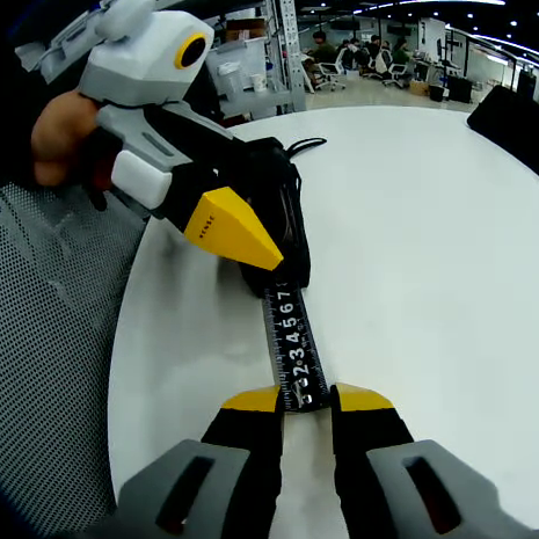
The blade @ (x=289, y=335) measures 2.4 cm across.
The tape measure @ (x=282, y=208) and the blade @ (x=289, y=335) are 7.0 cm apart.
